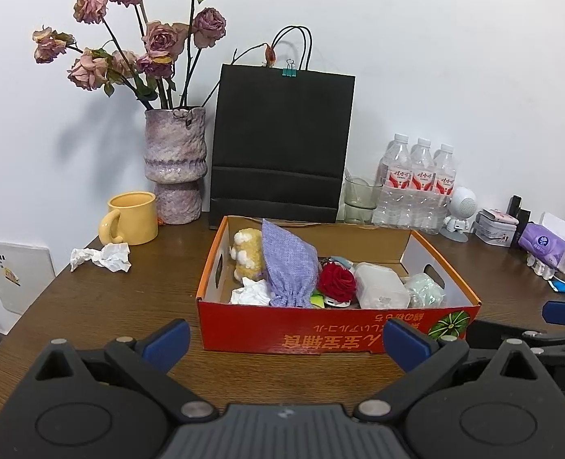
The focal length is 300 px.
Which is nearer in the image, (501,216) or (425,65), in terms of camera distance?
(425,65)

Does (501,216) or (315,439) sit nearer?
(315,439)

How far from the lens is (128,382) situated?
70 millimetres

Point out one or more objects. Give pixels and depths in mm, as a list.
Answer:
- box [329,332]: 300 mm
- dark wood-grain table [126,299]: 375 mm
- glossy yellow mug [132,218]: 496 mm
- fuzzy cream plush [248,254]: 407 mm

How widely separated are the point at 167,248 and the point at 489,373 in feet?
1.740

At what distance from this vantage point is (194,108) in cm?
53.4

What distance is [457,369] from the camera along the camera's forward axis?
0.245 ft

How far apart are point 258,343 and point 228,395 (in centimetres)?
6.6

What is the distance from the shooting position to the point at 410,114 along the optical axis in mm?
637

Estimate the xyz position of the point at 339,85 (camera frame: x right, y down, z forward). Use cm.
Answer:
(10.4, -26.7, 51.0)

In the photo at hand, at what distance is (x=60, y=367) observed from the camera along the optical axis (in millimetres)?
71

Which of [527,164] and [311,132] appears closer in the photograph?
[311,132]

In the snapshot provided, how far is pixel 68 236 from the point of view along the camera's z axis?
73.7 centimetres

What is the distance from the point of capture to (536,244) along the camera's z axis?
0.546 meters

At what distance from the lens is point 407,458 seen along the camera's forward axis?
0.131 feet

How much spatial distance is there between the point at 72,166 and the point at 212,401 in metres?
0.727

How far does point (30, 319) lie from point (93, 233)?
1.603 feet

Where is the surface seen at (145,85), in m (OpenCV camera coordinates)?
(-0.275, -0.294, 0.518)
